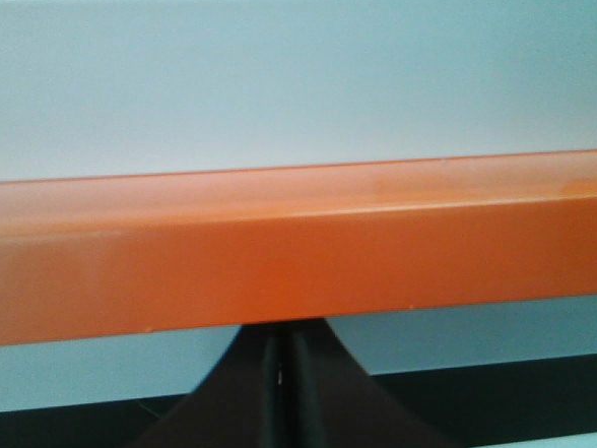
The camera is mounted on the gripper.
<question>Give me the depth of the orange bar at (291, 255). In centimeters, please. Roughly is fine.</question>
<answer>~9cm</answer>
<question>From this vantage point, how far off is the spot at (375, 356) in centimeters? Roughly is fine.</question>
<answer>~17cm</answer>
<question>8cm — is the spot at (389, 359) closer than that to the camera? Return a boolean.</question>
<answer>False</answer>
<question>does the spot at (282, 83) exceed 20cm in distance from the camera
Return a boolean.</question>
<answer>False</answer>
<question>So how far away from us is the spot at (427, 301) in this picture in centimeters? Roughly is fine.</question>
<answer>~10cm</answer>
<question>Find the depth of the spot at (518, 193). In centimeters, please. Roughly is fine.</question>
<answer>~9cm</answer>
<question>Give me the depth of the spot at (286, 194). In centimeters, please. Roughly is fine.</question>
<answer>~10cm</answer>
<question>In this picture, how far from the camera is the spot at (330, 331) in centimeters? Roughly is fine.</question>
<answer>~10cm</answer>
